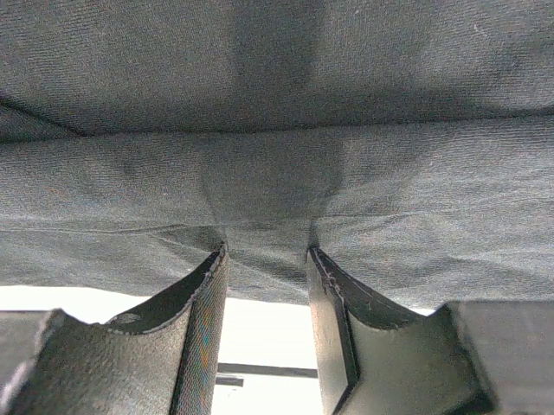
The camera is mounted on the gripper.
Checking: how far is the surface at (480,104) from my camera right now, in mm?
97 mm.
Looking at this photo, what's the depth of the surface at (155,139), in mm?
100 mm.
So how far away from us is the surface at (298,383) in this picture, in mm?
374 mm.
